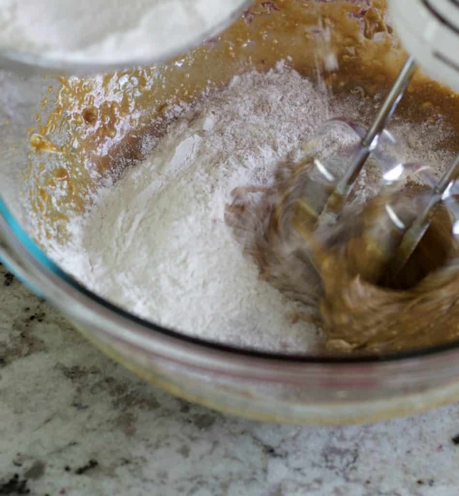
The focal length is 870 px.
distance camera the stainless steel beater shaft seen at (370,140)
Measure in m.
Roughly 0.432 m.
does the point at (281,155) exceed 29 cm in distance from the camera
Yep.
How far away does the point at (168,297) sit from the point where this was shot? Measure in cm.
Roughly 42.0 cm.
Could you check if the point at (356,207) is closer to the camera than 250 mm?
Nope.
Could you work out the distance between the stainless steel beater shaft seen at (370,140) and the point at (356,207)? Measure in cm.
Roughly 5.1 cm.
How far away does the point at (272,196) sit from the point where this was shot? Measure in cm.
Roughly 48.6 cm.
